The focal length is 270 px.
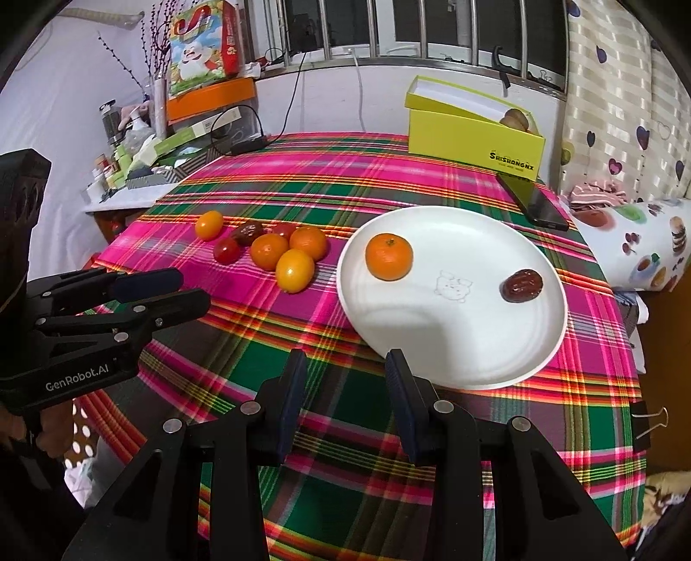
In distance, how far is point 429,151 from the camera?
451mm

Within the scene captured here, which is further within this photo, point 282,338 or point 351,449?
point 282,338

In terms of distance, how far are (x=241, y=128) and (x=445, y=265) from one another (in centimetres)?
81.1

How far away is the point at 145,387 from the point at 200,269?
0.141 m

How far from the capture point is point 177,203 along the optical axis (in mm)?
408

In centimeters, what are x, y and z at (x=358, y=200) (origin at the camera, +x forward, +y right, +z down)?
(33.4, 1.9, -11.7)

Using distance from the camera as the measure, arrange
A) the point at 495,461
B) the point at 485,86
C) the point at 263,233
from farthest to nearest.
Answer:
the point at 485,86
the point at 263,233
the point at 495,461

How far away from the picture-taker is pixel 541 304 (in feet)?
0.593

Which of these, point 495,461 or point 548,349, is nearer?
point 495,461

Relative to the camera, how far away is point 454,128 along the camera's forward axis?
39.4 centimetres

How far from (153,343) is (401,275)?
0.750 feet

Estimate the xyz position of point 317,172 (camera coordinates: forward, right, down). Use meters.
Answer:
(0.412, -0.044, -0.196)

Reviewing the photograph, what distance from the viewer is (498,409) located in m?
0.139

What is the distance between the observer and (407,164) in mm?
422

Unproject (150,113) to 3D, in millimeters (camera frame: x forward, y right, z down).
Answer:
(614, -712, -647)

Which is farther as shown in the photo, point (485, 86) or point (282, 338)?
point (485, 86)

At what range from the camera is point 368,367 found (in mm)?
173

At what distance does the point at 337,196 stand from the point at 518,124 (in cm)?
39.3

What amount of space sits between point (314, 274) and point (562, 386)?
0.223m

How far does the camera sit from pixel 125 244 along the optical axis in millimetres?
331

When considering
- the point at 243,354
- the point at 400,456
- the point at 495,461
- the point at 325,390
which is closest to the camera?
the point at 495,461

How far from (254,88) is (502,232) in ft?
2.853

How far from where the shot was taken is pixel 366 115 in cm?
65.6
